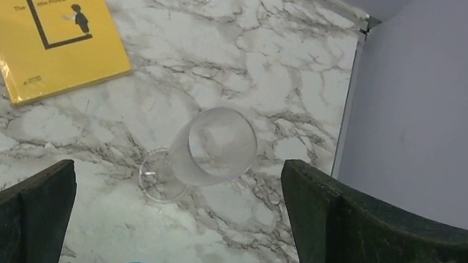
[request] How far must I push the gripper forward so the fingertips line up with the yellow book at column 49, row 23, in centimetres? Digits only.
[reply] 29.5
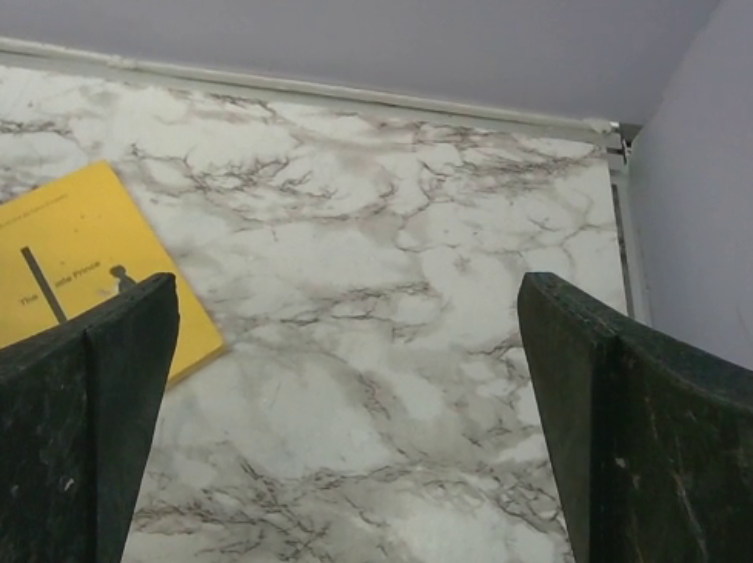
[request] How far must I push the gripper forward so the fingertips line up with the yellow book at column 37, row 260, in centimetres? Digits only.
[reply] 19.7
